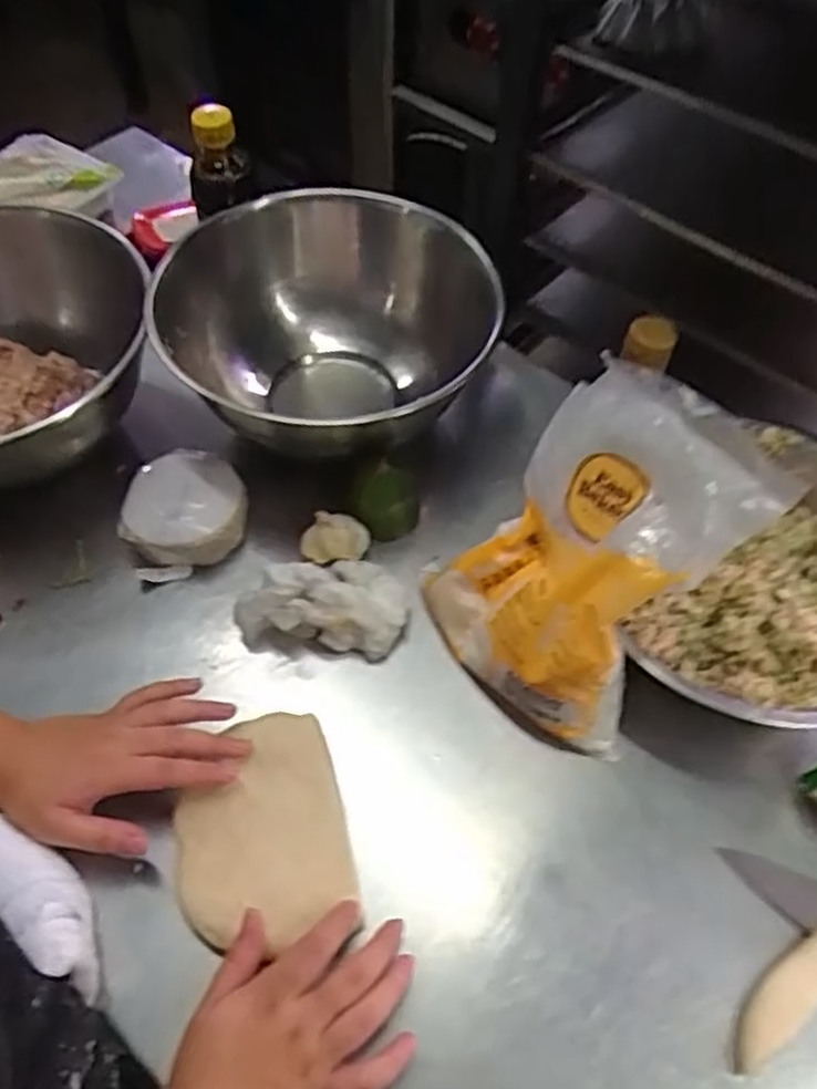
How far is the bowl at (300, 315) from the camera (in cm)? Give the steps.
Edges: (145, 322), (504, 322)
Physical size: about 30.4 cm
Size in the image = 504 - 145 = 359 px
Focal length: about 790 px
Depth = focal length * physical size / size in the image = 790 * 30.4 / 359 = 66.9 cm
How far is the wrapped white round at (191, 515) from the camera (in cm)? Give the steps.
Edges: (120, 509), (247, 508)
Physical size: about 10.1 cm
Size in the image = sqrt((247 - 120)^2 + (509 - 508)^2) = 127 px
Depth = focal length * physical size / size in the image = 790 * 10.1 / 127 = 62.8 cm
